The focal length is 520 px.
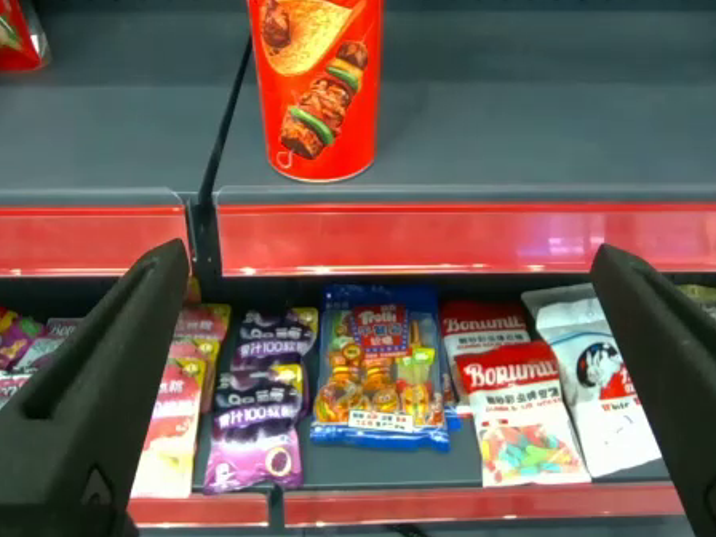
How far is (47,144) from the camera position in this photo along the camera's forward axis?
0.33 m

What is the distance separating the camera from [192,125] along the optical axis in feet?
1.13

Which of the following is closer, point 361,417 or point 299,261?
point 299,261

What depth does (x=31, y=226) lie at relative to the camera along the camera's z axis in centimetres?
28.8

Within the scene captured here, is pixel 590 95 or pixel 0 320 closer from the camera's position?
pixel 590 95

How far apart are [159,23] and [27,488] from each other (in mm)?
487

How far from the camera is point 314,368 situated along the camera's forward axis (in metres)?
0.67

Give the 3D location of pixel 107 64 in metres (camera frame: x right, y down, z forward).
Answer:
(-0.194, -0.158, 0.411)

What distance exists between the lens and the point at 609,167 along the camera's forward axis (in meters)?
0.31

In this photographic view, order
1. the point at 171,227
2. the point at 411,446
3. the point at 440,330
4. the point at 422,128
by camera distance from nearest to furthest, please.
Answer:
the point at 171,227, the point at 422,128, the point at 411,446, the point at 440,330

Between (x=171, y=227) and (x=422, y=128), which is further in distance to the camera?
(x=422, y=128)

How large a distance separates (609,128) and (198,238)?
269 millimetres

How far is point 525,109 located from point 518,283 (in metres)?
0.44

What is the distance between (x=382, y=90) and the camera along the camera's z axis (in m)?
0.38

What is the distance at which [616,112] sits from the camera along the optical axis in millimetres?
363

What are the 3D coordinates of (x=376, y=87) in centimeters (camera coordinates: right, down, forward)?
(1.0, -9.5, 28.1)

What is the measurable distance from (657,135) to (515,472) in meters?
0.40

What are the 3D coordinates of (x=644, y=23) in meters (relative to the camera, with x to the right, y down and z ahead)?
(0.260, -0.222, 0.485)

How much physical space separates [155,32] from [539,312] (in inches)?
21.16

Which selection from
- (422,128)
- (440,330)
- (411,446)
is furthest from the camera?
(440,330)

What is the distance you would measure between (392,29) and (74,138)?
278 millimetres

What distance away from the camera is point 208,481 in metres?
0.57

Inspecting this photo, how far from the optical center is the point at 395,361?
65.2 cm
